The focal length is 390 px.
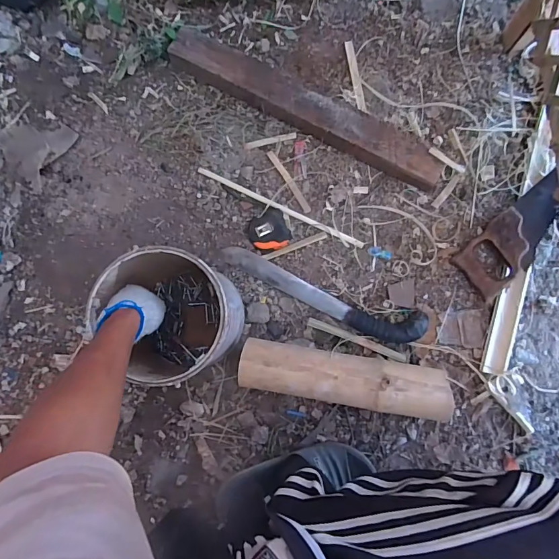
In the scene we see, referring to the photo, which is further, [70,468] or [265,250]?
[265,250]

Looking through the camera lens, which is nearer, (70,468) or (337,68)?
(70,468)

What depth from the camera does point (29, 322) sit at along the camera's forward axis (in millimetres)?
702

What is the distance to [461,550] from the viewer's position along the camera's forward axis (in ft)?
1.28

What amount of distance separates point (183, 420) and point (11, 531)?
0.51m

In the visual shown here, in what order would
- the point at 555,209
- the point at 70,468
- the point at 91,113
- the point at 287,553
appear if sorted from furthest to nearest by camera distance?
the point at 91,113
the point at 555,209
the point at 287,553
the point at 70,468

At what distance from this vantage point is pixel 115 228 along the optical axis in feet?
2.33

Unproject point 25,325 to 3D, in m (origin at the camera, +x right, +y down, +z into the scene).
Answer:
(-0.457, 0.083, 0.702)

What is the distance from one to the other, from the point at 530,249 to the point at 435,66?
0.37m

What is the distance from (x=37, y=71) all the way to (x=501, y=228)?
2.869 feet

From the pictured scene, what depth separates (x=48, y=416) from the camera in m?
0.31

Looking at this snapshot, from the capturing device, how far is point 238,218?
0.73 metres

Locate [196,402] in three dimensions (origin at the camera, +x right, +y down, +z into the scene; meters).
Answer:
(-0.145, 0.215, 0.679)

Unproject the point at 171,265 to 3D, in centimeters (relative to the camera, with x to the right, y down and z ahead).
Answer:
(-19.1, -2.6, 69.0)

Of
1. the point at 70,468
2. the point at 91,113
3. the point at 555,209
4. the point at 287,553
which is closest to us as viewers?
the point at 70,468

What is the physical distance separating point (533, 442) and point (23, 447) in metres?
0.72

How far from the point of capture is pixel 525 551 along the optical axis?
0.40m

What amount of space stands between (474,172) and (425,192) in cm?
9.0

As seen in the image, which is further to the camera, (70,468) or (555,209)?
(555,209)

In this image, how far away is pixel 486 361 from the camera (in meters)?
0.65

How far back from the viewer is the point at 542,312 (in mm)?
667

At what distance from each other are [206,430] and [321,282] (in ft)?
1.08

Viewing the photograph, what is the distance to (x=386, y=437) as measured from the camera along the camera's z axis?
2.199ft
